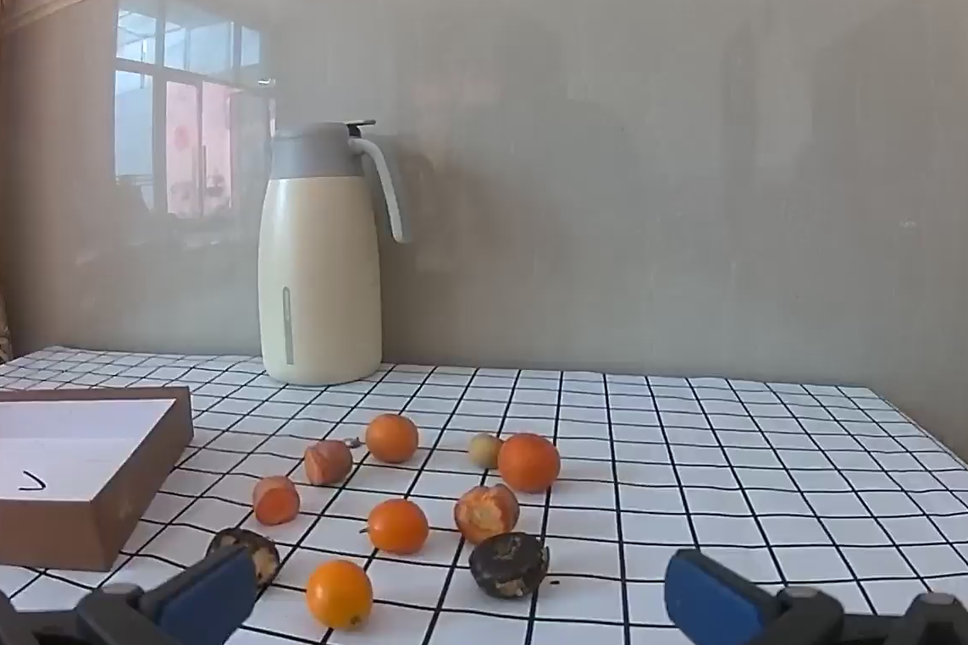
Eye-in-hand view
Does the dark purple fruit at (509, 563) measure over 0.7 inches across?
A. No
B. Yes
B
With respect to the dark purple fruit at (509, 563), is the small orange at (340, 594) on the right or the left as seen in the photo?
A. right
B. left
B
